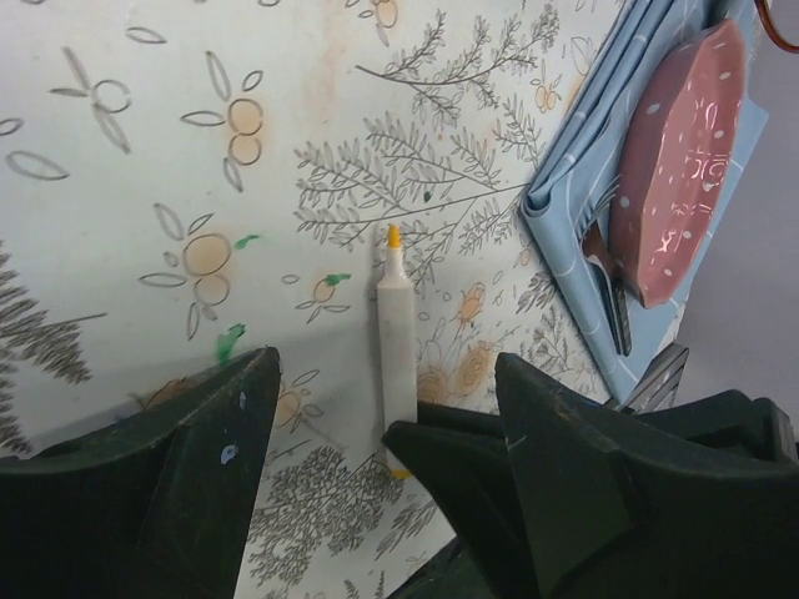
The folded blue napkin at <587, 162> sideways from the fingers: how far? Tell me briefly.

From here, 10.2 centimetres right.

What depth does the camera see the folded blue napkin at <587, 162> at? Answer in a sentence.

It's 25.1 centimetres away.

